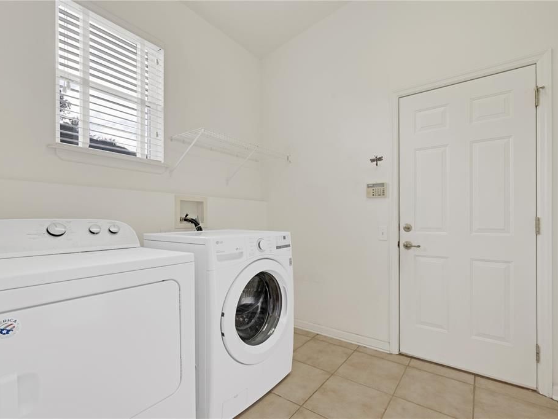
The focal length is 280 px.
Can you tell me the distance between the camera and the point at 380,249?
2.13 m

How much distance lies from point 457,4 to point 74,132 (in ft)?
8.51

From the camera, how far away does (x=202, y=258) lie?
134 centimetres

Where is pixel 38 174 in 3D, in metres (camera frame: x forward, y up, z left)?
(1.55, 0.19, 1.29)

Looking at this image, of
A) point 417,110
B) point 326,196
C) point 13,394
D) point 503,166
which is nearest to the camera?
point 13,394

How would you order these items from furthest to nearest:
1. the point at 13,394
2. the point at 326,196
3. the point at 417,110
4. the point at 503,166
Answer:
the point at 326,196
the point at 417,110
the point at 503,166
the point at 13,394

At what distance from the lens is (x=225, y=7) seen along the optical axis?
90.6 inches

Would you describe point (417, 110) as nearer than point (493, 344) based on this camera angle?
No

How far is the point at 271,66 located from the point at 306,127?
0.86 metres

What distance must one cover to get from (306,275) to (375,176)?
1093mm

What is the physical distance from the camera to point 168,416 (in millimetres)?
1108

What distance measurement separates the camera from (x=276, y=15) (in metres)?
2.42

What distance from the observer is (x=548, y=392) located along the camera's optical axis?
1506mm

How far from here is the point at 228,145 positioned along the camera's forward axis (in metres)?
2.56

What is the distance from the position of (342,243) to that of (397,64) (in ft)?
4.79

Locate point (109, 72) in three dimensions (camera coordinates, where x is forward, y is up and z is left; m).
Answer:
(1.87, 0.90, 1.11)

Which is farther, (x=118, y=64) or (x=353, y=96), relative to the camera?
(x=353, y=96)

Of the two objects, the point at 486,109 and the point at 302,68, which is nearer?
the point at 486,109

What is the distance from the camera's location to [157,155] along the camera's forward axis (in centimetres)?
210

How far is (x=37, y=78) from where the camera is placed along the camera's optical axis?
1.55m

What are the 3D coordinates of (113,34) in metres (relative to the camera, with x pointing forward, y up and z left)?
(1.89, 1.16, 1.10)

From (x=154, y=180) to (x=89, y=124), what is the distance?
1.66ft

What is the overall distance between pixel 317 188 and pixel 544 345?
1.80 meters
